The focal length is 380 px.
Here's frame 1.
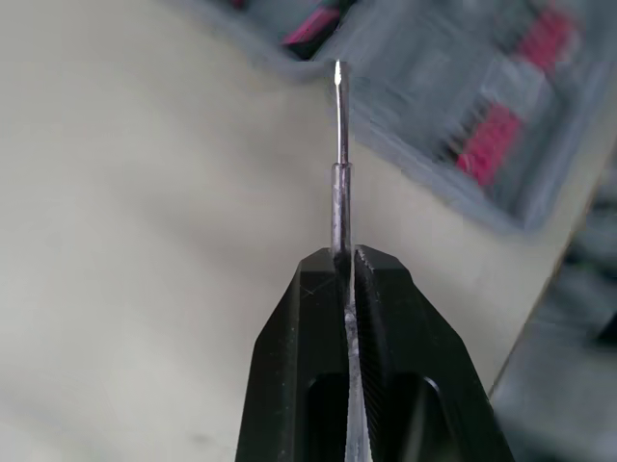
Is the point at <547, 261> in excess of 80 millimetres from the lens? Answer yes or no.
Yes.
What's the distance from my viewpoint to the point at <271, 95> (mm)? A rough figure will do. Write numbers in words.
One hundred eighty-three millimetres.
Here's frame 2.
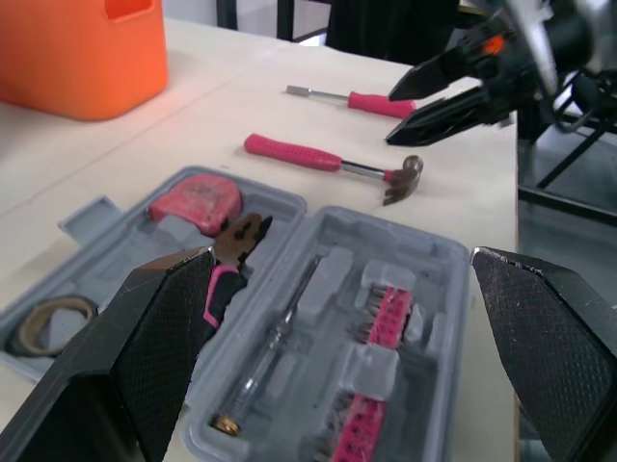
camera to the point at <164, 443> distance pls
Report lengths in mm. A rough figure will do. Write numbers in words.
Sixty-nine millimetres.
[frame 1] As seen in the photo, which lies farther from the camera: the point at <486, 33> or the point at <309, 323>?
The point at <486, 33>.
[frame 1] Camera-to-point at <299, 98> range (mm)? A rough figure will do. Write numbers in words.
One hundred eighty-six millimetres.
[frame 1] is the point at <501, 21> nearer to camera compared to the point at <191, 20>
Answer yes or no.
No.
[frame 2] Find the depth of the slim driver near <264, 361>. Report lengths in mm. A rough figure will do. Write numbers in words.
Two hundred thirteen millimetres.
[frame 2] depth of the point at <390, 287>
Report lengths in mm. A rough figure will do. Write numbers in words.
Two hundred fifty-two millimetres.
